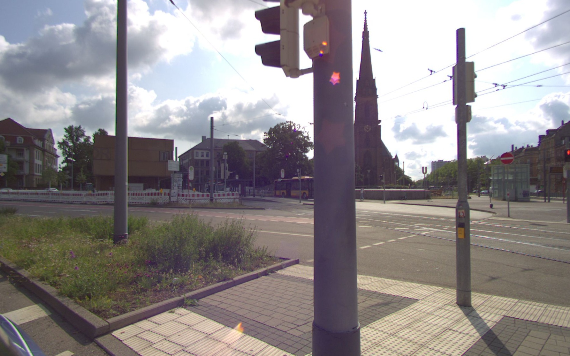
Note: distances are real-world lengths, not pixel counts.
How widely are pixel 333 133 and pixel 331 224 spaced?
754 inches

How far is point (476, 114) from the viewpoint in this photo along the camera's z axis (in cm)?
160

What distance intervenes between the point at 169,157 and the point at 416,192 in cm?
3380

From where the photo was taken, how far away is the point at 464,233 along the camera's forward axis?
10.1 m

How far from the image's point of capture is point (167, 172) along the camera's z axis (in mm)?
39553

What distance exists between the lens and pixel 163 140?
3944 cm

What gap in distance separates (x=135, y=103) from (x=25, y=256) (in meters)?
3.32

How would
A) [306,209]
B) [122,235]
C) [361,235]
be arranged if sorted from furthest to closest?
[306,209]
[361,235]
[122,235]

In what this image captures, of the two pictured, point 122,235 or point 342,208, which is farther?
point 342,208

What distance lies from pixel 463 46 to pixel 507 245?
8.29 meters

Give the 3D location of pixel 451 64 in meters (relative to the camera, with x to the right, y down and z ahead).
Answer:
(0.88, -0.58, 1.72)

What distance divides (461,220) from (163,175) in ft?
112

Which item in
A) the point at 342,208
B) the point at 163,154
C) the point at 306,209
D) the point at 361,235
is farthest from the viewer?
the point at 163,154

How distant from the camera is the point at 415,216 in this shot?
1649cm

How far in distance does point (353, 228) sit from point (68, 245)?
8.65 metres

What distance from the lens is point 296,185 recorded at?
4267cm

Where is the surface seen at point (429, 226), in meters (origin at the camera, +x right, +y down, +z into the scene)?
(5.43, 1.79, 12.18)

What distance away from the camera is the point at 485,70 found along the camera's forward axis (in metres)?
1.58

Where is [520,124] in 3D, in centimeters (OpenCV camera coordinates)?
(119, -26, 166)

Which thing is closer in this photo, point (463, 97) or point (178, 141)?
point (463, 97)

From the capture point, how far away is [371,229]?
11411 millimetres

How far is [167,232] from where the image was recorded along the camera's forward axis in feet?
25.3
